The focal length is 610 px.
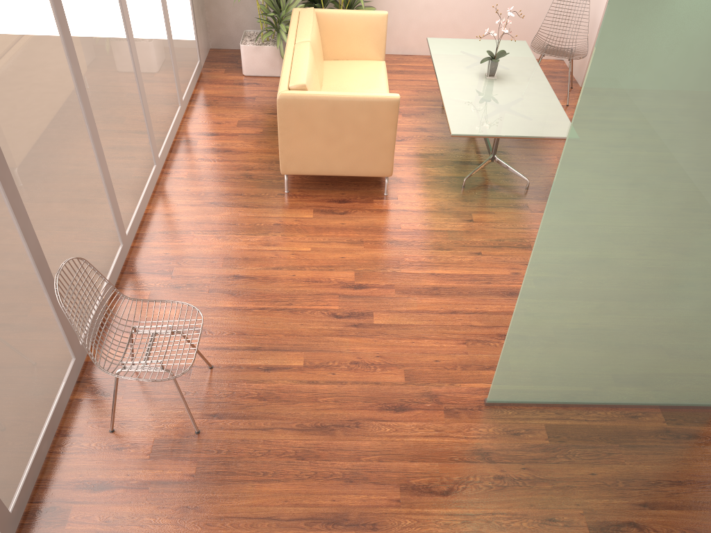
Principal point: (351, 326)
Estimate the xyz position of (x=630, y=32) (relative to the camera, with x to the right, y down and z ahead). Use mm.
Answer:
(911, -959, 2000)

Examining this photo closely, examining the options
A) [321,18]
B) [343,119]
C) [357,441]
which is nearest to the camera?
[357,441]

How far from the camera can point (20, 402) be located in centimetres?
279

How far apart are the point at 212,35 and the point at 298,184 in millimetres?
2932

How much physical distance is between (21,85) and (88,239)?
973 mm

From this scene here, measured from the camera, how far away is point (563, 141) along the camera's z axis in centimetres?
555

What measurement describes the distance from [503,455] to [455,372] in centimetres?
59

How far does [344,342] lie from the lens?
12.1 feet

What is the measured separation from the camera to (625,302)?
2.85 metres

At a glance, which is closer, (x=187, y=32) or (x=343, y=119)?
(x=343, y=119)

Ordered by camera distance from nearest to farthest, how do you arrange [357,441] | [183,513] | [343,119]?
[183,513]
[357,441]
[343,119]

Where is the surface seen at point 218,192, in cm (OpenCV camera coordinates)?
(-103, -104, 478)

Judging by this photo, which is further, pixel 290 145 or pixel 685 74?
pixel 290 145

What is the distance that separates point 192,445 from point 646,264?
91.8 inches

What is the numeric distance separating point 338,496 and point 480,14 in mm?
5696

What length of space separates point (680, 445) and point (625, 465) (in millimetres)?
356

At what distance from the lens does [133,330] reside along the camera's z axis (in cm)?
314

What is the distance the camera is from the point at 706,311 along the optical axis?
290 centimetres

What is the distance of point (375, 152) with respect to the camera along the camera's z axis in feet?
15.0

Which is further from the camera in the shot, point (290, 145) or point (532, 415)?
point (290, 145)

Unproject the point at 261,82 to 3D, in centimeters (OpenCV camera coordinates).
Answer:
(-91, -248, 623)

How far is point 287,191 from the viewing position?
15.8ft

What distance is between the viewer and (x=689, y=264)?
2.69m
